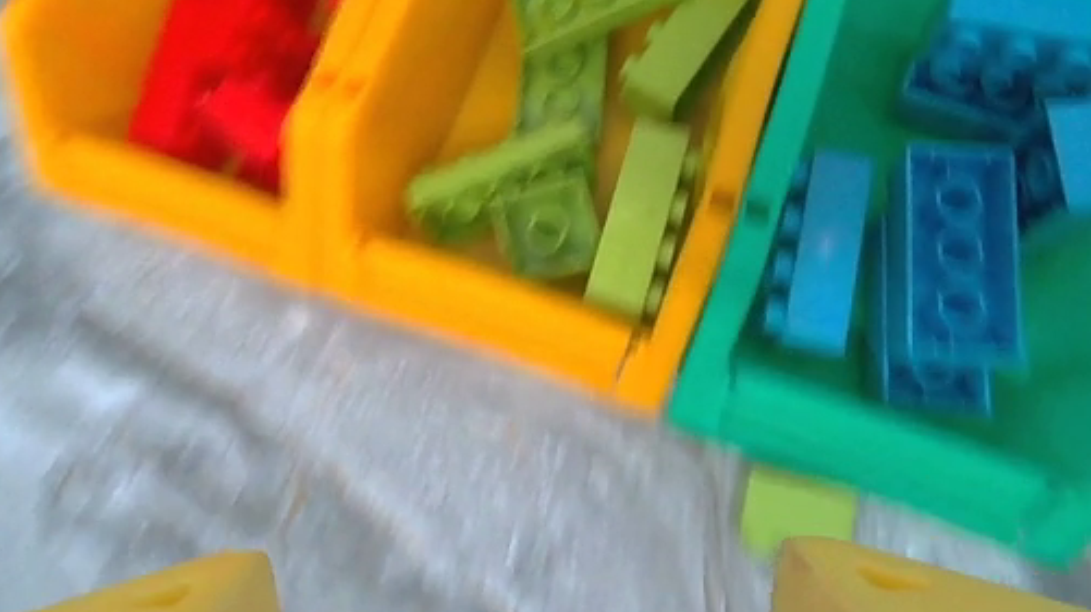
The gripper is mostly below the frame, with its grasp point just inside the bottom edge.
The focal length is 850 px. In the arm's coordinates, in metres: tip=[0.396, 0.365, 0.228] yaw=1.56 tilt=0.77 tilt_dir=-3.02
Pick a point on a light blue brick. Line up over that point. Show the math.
Light blue brick: at (935, 390)
Going straight down, the gripper lands at: (601, 557)
Offset right in the picture ≈ 0.107 m
Offset up in the picture ≈ 0.048 m
Picture right, in the arm's axes = (cos(yaw), sin(yaw)) = (cos(1.56), sin(1.56)) = (0.011, 1.000)
Picture up, in the arm's axes = (-sin(yaw), cos(yaw)) = (-1.000, 0.011)
Move = offset right * picture right + offset up * picture up = 0.107 * (0.011, 1.000) + 0.048 * (-1.000, 0.011) = (-0.047, 0.108) m
Goal = tip + move = (0.396, 0.365) + (-0.047, 0.108) = (0.349, 0.473) m
Length of the move = sqrt((-0.047)^2 + 0.108^2) = 0.118 m
Lined up already (within 0.02 m)? 0.118 >= 0.02, so no
